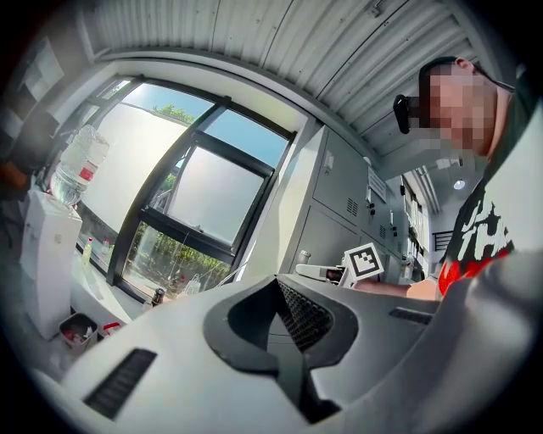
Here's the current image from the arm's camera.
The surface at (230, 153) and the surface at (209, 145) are 22 cm apart.
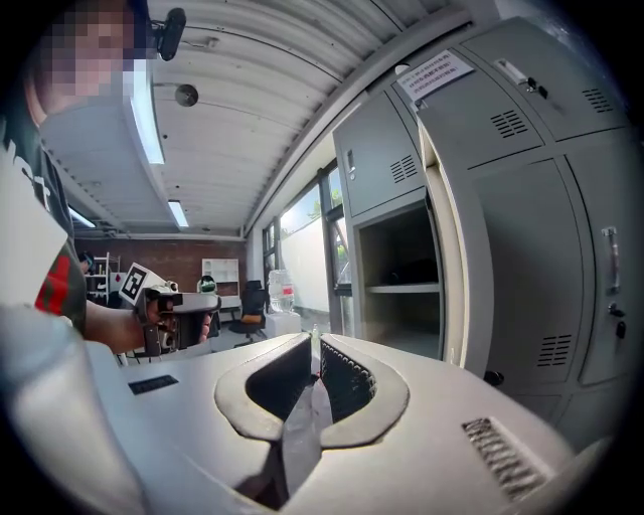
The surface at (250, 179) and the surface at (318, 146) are 141 cm apart.
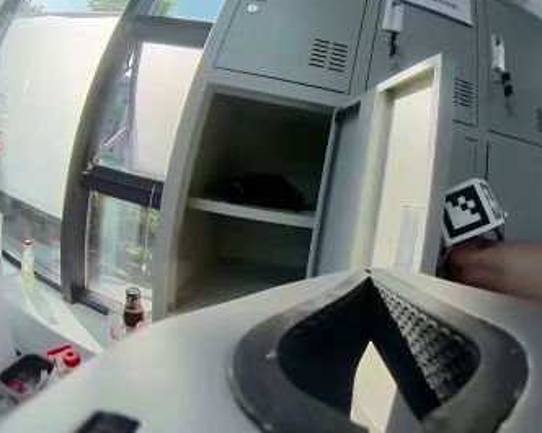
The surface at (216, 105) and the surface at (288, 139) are 27 cm apart.
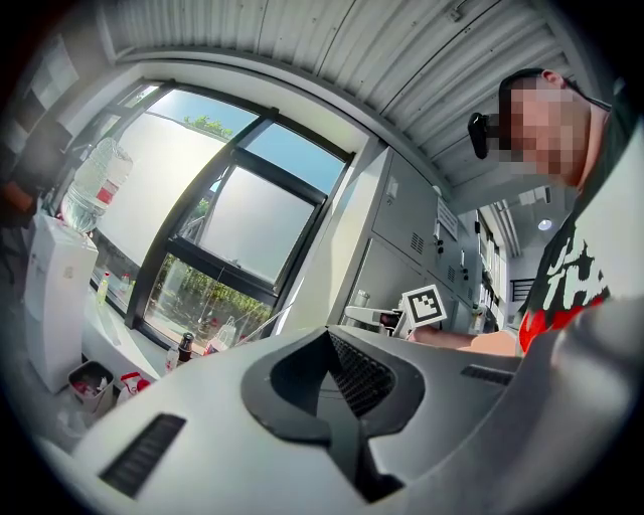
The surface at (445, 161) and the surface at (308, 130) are 152 cm apart.
